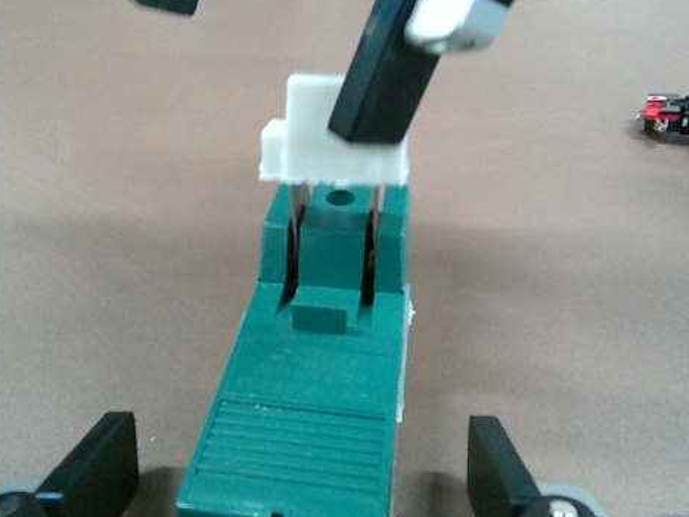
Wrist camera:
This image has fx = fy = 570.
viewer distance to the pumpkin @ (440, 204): pumpkin not found
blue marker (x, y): not in frame
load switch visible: 1
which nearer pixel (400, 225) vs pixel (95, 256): pixel (400, 225)
